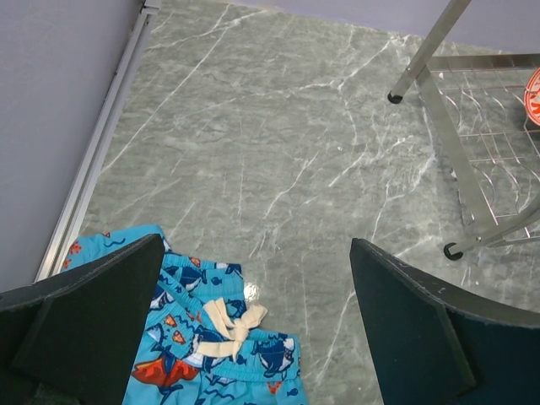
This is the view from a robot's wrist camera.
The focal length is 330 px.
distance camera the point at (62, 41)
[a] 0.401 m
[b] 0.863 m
[a]
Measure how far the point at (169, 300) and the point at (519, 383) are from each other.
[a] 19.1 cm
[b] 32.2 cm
[b]
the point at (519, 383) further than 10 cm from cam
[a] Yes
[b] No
[b]
